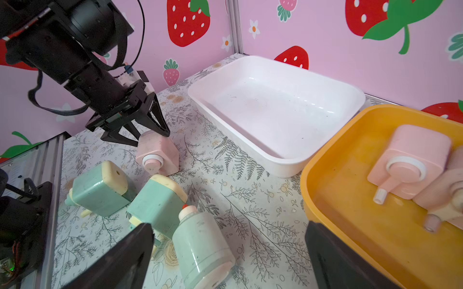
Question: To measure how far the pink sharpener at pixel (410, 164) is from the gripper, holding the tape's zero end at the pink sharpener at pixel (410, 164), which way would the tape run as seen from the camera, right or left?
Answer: left

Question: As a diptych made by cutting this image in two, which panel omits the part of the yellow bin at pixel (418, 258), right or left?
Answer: left

